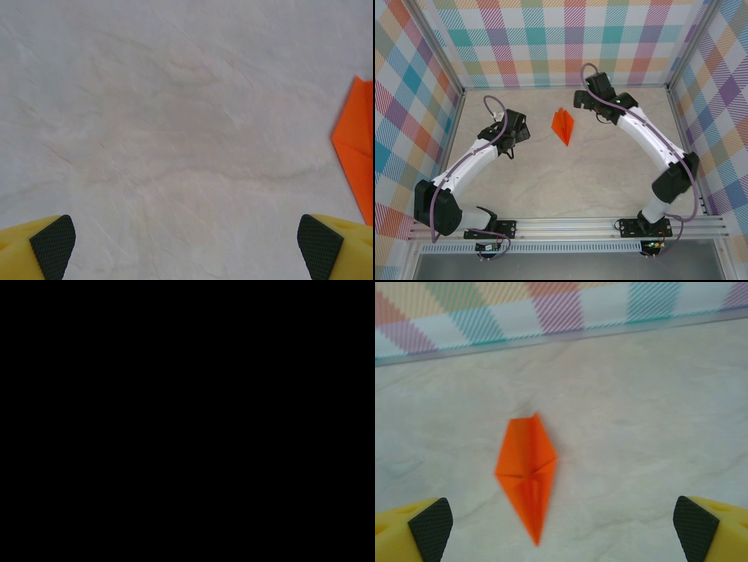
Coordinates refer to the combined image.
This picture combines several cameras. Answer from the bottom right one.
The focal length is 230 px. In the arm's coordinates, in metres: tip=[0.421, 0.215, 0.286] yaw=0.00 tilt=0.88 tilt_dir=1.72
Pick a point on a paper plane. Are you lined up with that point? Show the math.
Paper plane: pixel (527, 471)
Going straight down, the gripper lands at: (594, 518)
Offset right in the image ≈ -0.105 m
Offset up in the image ≈ 0.073 m
Image right, in the arm's axes = (cos(yaw), sin(yaw)) = (cos(0.00), sin(0.00)) = (1.000, 0.000)
Image up, in the arm's axes = (-sin(yaw), cos(yaw)) = (0.000, 1.000)
Move = offset right × image right + offset up × image up = -0.105 × (1.000, 0.000) + 0.073 × (0.000, 1.000) = (-0.105, 0.073) m
Goal = tip + move = (0.421, 0.215) + (-0.105, 0.073) = (0.316, 0.288) m
Distance to move = √((-0.105)² + 0.073²) = 0.128 m
Lined up (within 0.02 m)? 0.128 ≥ 0.02, so no
